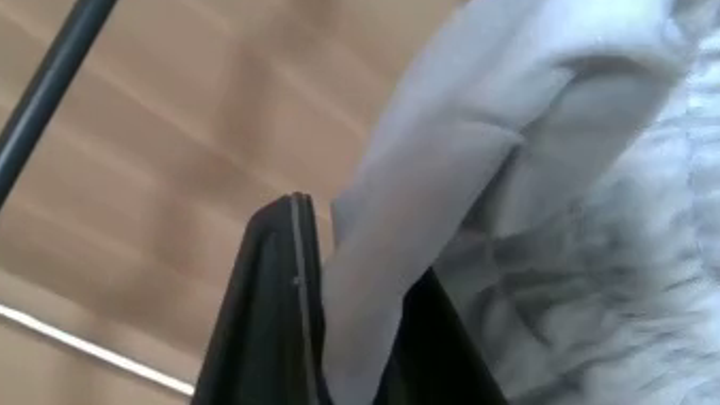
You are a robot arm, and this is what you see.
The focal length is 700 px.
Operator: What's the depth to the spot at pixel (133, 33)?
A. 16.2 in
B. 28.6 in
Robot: B
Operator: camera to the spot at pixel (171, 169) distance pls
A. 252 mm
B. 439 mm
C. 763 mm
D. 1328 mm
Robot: C
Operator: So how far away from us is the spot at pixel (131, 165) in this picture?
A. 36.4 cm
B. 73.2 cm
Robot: B
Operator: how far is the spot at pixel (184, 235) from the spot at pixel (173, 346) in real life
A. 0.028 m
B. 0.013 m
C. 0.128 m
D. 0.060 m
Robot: C
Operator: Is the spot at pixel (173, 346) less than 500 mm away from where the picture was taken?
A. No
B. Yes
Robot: A
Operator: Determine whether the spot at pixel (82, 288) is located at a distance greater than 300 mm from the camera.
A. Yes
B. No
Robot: A
